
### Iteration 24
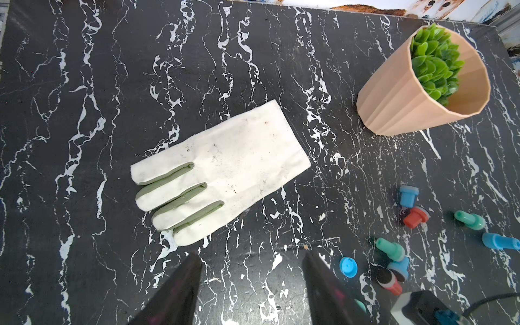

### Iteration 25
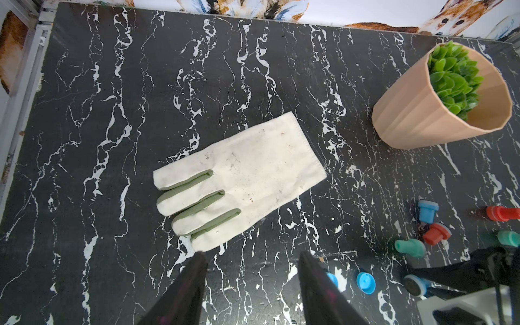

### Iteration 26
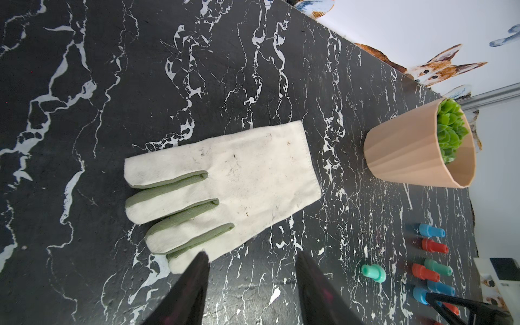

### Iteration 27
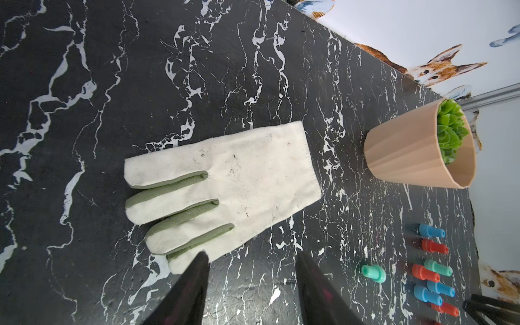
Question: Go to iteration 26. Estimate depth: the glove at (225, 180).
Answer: The glove at (225, 180) sits about 23.4 centimeters away.

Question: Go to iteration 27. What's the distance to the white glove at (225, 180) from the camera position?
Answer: 23.4 centimeters.

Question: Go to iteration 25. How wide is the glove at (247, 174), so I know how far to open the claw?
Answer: Something like 13.4 centimeters.

